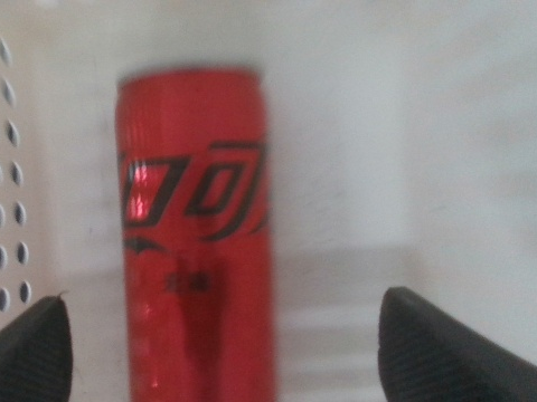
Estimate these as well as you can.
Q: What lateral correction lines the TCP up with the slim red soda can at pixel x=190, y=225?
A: left: 1.0 cm
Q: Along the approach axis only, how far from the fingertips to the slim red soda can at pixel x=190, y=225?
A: approximately 5.7 cm
